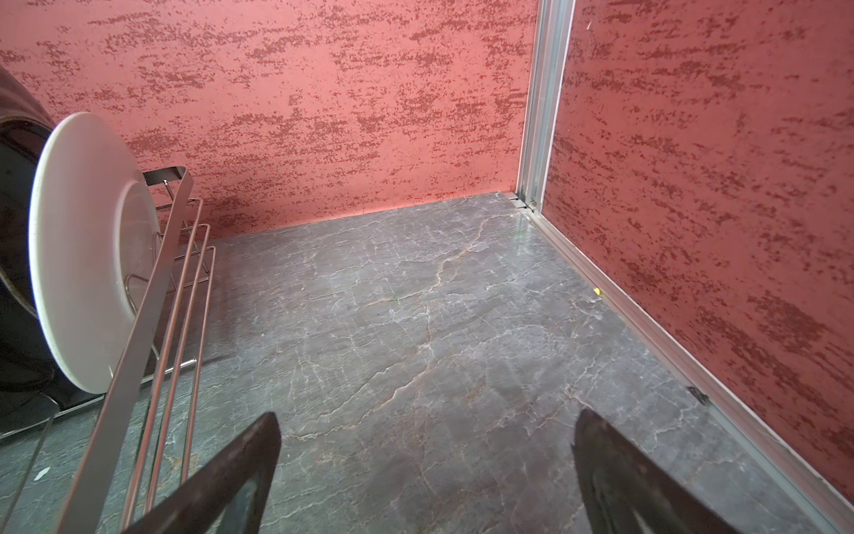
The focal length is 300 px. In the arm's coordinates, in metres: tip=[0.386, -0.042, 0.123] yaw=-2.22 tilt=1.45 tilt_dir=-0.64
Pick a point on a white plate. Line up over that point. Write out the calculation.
White plate: at (93, 216)
Where the gripper would land: below the picture
Gap right in the picture ≈ -0.188 m
Gap up in the picture ≈ 0.110 m
Picture right, in the arm's axes = (cos(yaw), sin(yaw)) = (cos(-2.22), sin(-2.22)) = (-0.605, -0.797)
Picture up, in the arm's axes = (-sin(yaw), cos(yaw)) = (0.797, -0.605)
Move = gap right · picture right + gap up · picture up = -0.188 · (-0.605, -0.797) + 0.110 · (0.797, -0.605) = (0.201, 0.083) m
Goal = tip + move = (0.386, -0.042) + (0.201, 0.083) = (0.587, 0.041) m
Distance to move = √(0.201² + 0.083²) = 0.217 m
Already lined up (within 0.02 m)? 0.217 ≥ 0.02, so no
